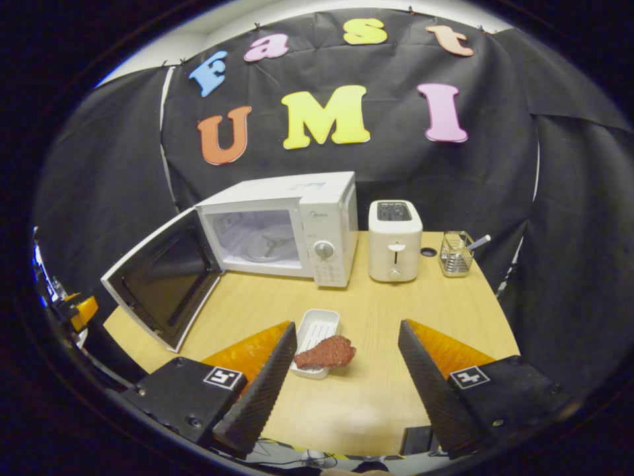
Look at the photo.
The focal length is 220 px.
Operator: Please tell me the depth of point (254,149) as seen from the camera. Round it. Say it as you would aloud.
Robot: Eighty-four centimetres
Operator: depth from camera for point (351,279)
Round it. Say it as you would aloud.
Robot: Fifty-three centimetres
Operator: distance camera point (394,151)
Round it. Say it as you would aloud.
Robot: Seventy-two centimetres
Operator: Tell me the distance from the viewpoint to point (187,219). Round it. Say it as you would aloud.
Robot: Forty-eight centimetres
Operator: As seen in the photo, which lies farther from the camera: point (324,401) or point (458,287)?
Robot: Point (458,287)
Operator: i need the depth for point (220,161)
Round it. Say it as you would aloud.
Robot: Ninety centimetres
